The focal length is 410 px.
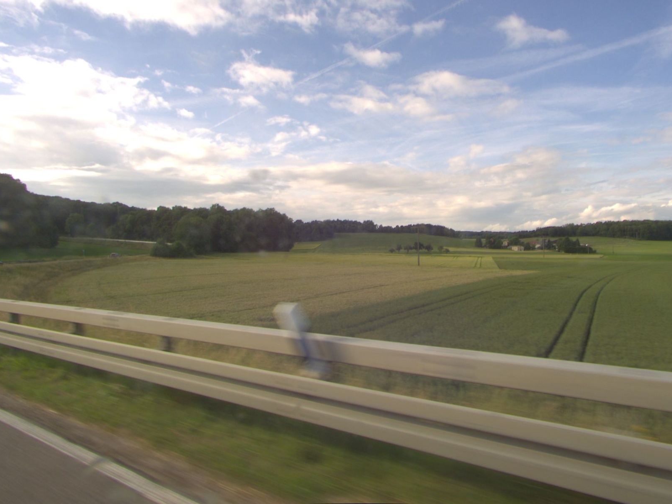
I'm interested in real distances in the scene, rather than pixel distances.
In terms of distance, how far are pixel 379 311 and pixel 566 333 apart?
56.7 ft

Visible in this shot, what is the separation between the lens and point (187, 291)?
60210 millimetres

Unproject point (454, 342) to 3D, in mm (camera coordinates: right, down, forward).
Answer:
(8380, 6172, 28610)

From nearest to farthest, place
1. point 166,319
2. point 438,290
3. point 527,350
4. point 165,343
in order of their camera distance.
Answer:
point 165,343 → point 527,350 → point 166,319 → point 438,290

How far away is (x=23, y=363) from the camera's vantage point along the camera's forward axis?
243 inches

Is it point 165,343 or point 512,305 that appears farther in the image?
point 512,305

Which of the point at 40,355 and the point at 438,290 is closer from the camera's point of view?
the point at 40,355

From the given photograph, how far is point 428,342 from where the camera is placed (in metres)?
28.9

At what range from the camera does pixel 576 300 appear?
165 feet

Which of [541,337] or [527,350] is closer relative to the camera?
[527,350]

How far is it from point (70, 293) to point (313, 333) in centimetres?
4383

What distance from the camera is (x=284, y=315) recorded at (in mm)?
42054

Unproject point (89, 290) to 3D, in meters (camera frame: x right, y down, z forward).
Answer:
(-36.87, 5.50, 63.95)

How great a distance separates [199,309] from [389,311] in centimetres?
2099

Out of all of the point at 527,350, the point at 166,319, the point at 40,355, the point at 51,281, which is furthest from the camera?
the point at 51,281

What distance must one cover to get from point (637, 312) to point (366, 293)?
105 ft

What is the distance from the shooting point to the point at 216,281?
72.9 metres

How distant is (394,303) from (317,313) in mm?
9797

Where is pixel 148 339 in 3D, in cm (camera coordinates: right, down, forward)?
(-195, 88, 443)

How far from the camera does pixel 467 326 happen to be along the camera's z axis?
114ft

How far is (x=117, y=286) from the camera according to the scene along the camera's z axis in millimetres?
68290

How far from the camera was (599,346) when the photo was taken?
28.3 m

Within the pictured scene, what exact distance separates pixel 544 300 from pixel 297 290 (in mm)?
34260
